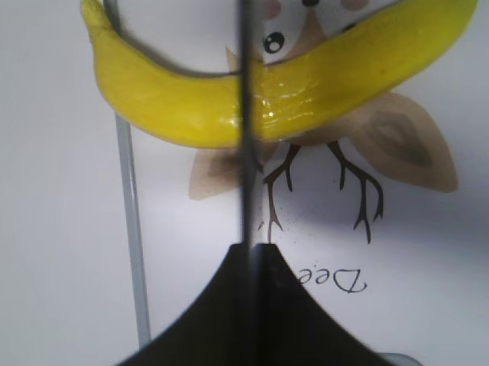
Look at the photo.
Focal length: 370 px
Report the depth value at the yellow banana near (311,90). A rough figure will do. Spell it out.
Sixteen centimetres.

